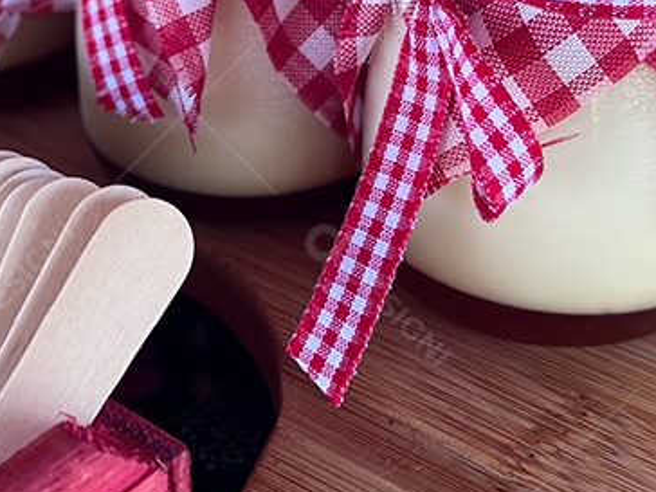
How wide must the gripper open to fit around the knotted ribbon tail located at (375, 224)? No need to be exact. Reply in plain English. Something like 1 centimeter.
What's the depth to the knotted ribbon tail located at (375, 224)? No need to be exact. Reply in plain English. Around 31 centimeters.
